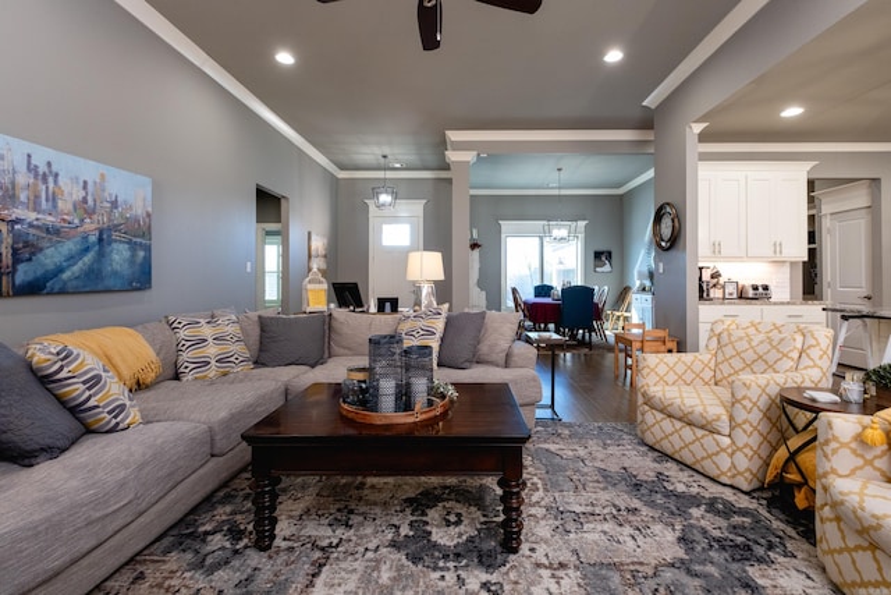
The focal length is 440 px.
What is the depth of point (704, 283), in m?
4.96
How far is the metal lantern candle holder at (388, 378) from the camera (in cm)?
195.7
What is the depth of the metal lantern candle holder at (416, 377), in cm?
199.9
